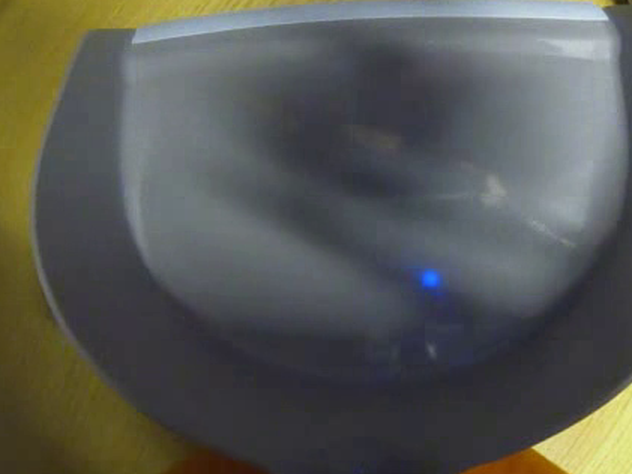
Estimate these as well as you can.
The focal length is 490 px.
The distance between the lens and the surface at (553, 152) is 144mm.
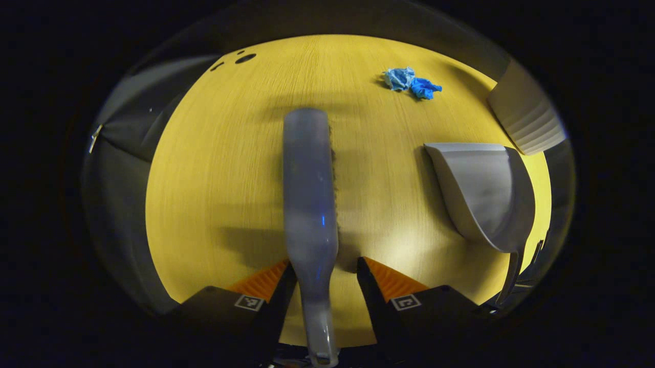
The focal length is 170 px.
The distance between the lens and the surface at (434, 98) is 179mm.
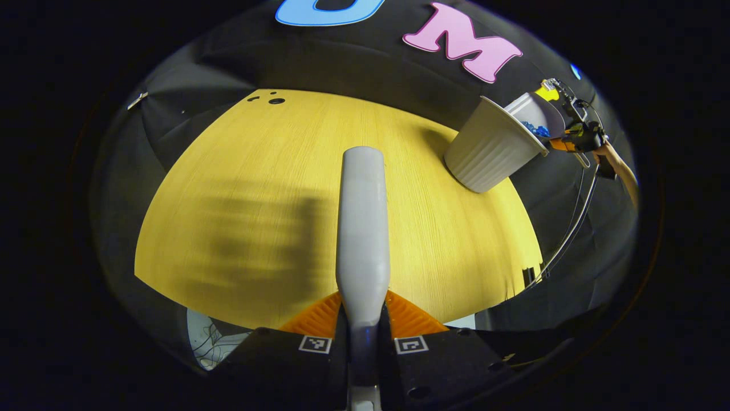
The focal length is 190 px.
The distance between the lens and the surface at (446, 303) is 245mm.
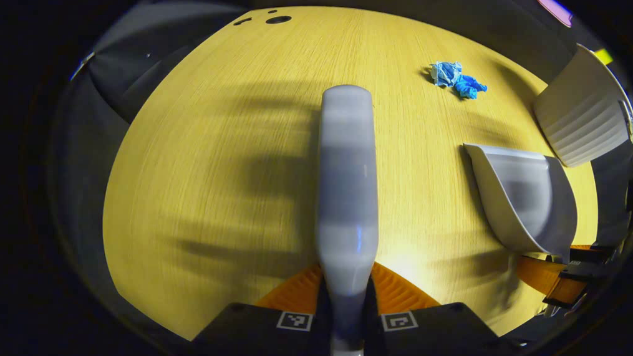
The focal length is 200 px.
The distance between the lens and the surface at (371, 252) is 105mm.
